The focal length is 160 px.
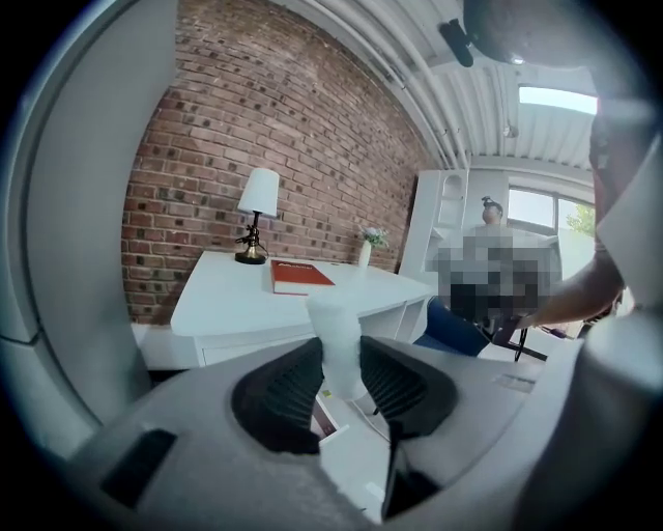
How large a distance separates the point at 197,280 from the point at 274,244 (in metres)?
0.526

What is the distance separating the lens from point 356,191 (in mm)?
1110

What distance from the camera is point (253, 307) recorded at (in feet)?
0.967

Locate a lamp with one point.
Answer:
(257, 213)

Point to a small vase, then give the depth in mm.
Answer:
(366, 249), 1133 mm

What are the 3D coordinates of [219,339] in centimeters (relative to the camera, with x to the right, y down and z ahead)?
(-18.4, 11.8, 19.8)

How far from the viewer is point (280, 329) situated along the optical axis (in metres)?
0.264

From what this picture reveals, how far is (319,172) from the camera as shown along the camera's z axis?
88.3 centimetres

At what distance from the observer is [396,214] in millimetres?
1518

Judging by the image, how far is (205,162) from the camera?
502mm

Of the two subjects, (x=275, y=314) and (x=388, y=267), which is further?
(x=388, y=267)

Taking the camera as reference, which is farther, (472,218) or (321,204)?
(472,218)

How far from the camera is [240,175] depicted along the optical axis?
0.623 metres

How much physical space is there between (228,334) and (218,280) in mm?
228

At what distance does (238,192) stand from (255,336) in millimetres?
704

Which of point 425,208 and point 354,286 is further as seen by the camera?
point 425,208

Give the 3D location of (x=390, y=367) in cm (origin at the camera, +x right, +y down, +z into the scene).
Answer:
(2.8, 5.4, 7.1)

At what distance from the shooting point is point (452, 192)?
1.293 m

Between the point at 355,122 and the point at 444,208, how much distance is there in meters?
1.164

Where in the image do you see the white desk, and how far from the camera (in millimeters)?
[228, 302], 284 millimeters
